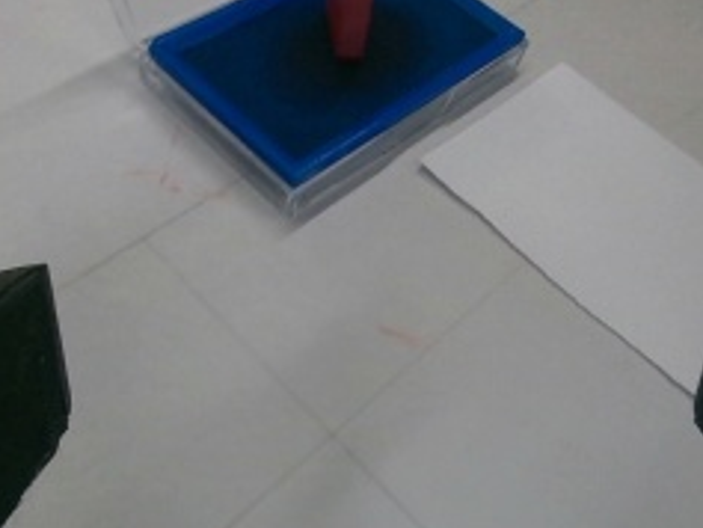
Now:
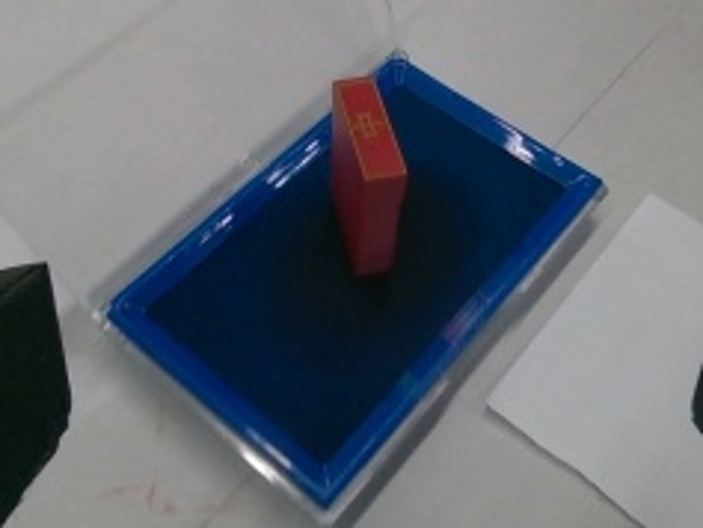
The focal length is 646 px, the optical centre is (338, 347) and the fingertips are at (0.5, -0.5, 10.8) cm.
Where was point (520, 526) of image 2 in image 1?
[433, 239]
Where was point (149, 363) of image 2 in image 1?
[175, 84]
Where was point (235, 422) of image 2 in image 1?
[234, 127]
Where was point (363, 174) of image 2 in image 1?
out of view
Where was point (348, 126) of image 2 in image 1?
out of view
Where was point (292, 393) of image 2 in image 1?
[279, 116]
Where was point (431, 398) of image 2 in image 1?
[380, 144]
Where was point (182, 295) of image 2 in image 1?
[207, 47]
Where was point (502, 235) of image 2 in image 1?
[446, 54]
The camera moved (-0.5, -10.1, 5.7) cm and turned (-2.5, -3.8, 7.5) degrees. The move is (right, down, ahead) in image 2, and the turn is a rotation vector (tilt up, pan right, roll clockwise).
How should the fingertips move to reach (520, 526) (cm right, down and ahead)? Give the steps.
Match in image 1: (433, 239)
Lens distortion: small
With the camera's turn undone = (433, 239) rotated by (2.5, 3.8, -7.5) degrees = (461, 194)
Parallax in y = 194 - 526 = -332 px
Pixels from centre = 194 - 347 = -153 px
Depth = (focal length · move down - pixels from centre · move ahead) / parallax = (646 · (-10.1) - (-153) · 5.7) / (-332) = (-6524.6 - (-872.1)) / (-332) = -5652.5 / (-332) = 17.0 cm
Right of the camera = (x - centre x) · depth / focal length = (520 - 338) · 17.0 / 646 = 4.8 cm
Down from the camera = (y - centre y) · depth / focal length = (526 - 347) · 17.0 / 646 = 4.7 cm
Offset = (right, down, depth) - fingertips = (4.8, 4.7, 17.0) - (0.5, -0.5, 10.8) = (4.3, 5.2, 6.2) cm
Would closing now pinch that exact spot? no
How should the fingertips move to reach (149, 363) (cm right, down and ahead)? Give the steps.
Match in image 1: (175, 84)
Lens distortion: small
With the camera's turn undone = (175, 84) rotated by (2.5, 3.8, -7.5) degrees = (183, 76)
Parallax in y = 76 - 363 = -287 px
Pixels from centre = 76 - 347 = -271 px
Depth = (focal length · move down - pixels from centre · move ahead) / parallax = (646 · (-10.1) - (-271) · 5.7) / (-287) = (-6524.6 - (-1544.7)) / (-287) = -4979.9 / (-287) = 17.4 cm
Right of the camera = (x - centre x) · depth / focal length = (149 - 338) · 17.4 / 646 = -5.1 cm
Down from the camera = (y - centre y) · depth / focal length = (363 - 347) · 17.4 / 646 = 0.4 cm
Offset = (right, down, depth) - fingertips = (-5.1, 0.4, 17.4) - (0.5, -0.5, 10.8) = (-5.6, 0.9, 6.6) cm
Would closing now pinch that exact spot? no
